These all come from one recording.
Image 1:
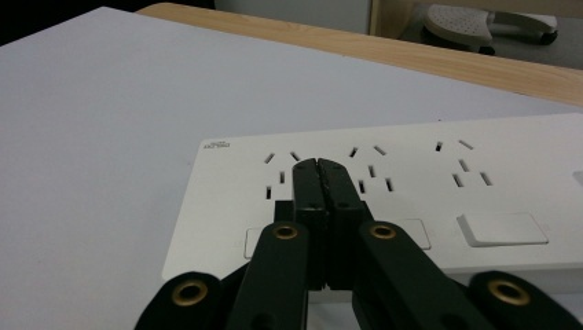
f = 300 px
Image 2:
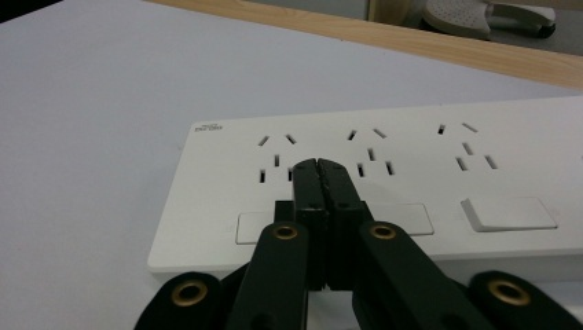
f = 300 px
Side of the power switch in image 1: right.
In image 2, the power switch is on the right.
